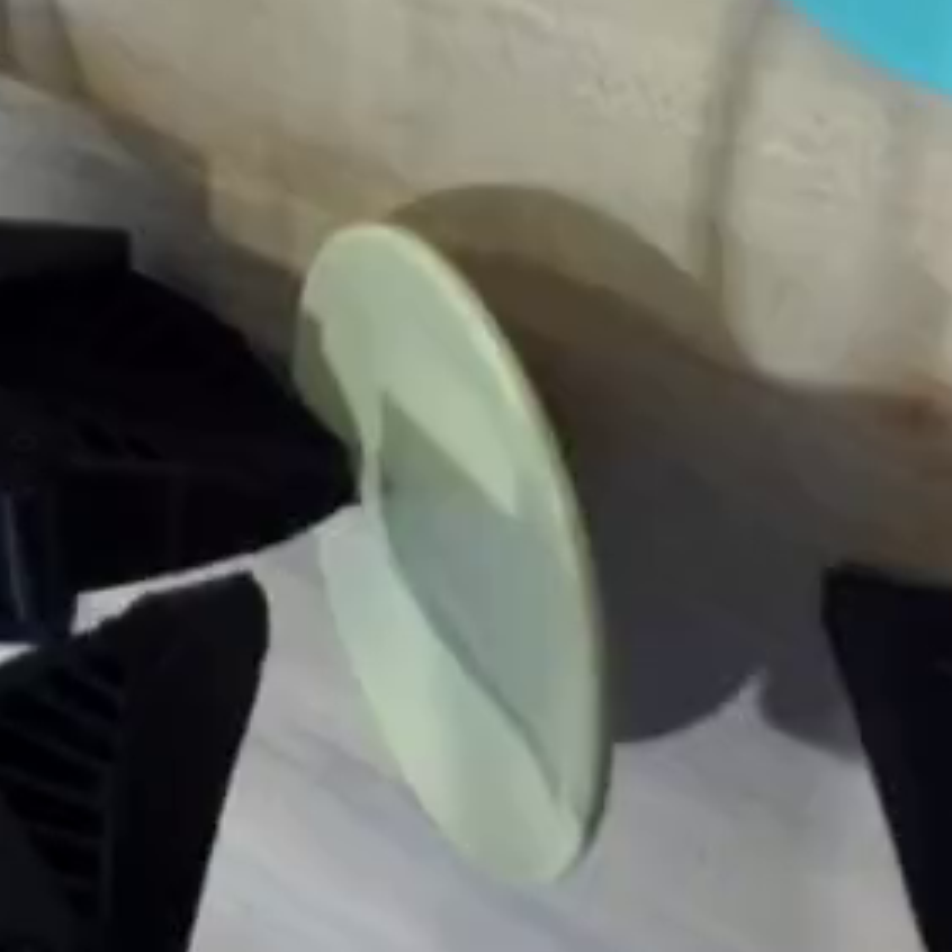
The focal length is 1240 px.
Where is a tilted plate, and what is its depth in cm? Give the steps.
Location: (454, 562)
Edge pixels: (372, 225), (535, 880)
Size in the image = sqrt((535 - 372)^2 + (880 - 225)^2) = 675 px
Actual size ≈ 10.8 cm
Distance from the camera = focal length * actual size / size in the image = 1240 * 10.8 / 675 = 19.8 cm
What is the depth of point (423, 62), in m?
0.204
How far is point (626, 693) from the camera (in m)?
0.243
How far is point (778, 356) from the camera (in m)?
0.193
